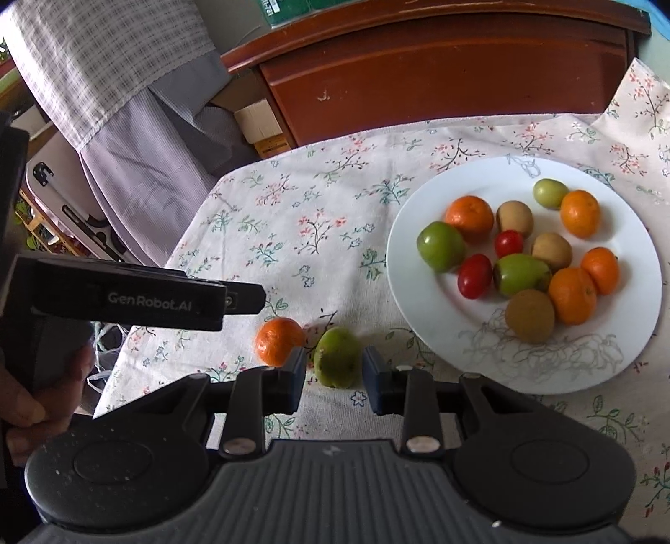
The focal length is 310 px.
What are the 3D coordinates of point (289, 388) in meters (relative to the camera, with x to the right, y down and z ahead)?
(-0.013, 0.034, 0.097)

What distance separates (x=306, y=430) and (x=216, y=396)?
99 mm

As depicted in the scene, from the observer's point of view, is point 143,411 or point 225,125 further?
point 225,125

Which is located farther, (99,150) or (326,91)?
(99,150)

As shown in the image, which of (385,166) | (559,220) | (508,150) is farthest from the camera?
(385,166)

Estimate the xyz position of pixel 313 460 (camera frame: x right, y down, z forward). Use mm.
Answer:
(-3, 34, 53)

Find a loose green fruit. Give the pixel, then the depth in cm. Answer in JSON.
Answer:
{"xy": [337, 356], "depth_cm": 14.4}

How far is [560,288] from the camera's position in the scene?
5.21 inches

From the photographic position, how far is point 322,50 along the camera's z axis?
0.262 m

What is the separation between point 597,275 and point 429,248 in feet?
0.353

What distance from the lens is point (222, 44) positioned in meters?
0.581

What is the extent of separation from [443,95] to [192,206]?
477mm

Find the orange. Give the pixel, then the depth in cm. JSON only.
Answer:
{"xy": [278, 340], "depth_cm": 18.6}

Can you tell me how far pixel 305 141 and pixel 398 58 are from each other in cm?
16.1

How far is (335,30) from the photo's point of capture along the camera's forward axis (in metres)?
0.229

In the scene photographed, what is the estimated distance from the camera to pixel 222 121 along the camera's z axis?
1.582ft

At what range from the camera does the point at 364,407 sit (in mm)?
165

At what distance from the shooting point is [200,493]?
4.1 centimetres

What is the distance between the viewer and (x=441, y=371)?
16.0 centimetres
